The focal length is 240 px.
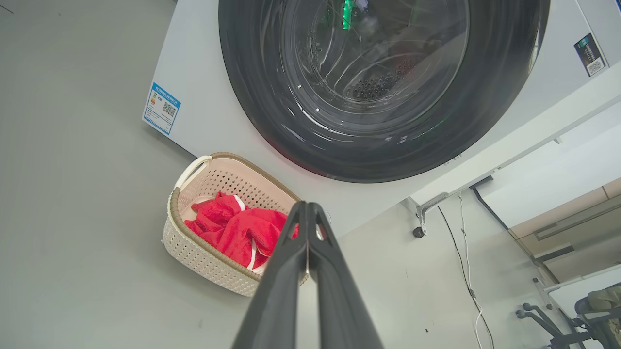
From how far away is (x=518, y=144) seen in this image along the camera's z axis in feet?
3.205

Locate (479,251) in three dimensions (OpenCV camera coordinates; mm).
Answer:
(1350, 500, 1882)

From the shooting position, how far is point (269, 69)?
395 mm

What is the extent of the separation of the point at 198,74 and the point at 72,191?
30.2cm

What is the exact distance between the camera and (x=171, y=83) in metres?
0.462

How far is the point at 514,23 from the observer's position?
28.7cm

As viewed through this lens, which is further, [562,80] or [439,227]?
[439,227]

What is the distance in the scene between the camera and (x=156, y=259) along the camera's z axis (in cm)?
42.7

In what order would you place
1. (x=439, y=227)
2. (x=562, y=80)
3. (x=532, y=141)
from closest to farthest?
1. (x=562, y=80)
2. (x=532, y=141)
3. (x=439, y=227)

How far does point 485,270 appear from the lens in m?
1.720

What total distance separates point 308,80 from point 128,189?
16.21 inches

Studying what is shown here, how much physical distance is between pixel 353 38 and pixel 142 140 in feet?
1.646

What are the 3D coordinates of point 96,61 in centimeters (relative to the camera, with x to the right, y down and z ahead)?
(-53.8, -32.1, 56.0)

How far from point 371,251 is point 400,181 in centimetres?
46.2

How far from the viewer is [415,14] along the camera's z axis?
0.356 m

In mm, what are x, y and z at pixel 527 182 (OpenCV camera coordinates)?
(2637, -86, 2806)

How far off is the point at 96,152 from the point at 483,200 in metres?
3.795

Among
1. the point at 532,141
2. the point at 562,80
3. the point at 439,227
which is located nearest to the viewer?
the point at 562,80

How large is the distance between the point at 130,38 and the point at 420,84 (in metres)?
0.830

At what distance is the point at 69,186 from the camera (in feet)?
1.298

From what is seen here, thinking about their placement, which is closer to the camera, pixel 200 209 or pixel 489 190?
pixel 200 209

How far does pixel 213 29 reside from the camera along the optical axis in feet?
1.272

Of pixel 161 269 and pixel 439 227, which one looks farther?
pixel 439 227
